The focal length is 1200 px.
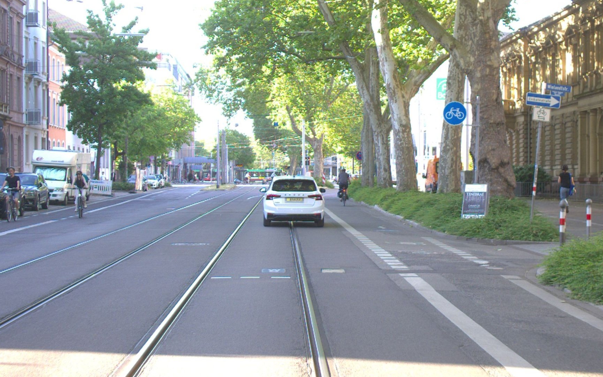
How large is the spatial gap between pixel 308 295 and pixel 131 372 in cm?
577

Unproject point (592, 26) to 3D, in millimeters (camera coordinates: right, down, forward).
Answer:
(15030, -8335, 61973)

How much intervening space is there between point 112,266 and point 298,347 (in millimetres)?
9224

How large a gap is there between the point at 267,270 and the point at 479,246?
8.17m

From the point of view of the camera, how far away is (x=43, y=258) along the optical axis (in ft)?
68.4

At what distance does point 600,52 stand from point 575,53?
302 inches

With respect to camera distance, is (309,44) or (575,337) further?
(309,44)

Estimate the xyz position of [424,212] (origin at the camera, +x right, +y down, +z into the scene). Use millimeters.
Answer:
(3876, 755, 37755)

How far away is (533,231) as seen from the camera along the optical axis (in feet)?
89.9

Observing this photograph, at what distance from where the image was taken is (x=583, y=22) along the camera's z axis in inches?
2536

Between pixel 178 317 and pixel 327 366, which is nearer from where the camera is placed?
pixel 327 366

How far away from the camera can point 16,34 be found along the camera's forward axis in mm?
74176

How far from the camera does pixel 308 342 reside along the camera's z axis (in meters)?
10.7

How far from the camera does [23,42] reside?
7754 centimetres

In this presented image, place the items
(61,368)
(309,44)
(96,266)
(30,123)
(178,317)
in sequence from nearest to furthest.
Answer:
(61,368), (178,317), (96,266), (309,44), (30,123)

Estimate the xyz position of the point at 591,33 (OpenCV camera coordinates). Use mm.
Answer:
(15281, -8107, 63127)

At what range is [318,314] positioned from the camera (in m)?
13.0

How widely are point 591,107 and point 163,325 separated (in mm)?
50458

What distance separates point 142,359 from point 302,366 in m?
1.36

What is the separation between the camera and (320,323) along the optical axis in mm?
12187

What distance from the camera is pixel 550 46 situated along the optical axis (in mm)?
71854

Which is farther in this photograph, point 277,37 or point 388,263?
point 277,37

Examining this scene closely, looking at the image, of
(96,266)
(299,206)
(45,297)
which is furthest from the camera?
(299,206)
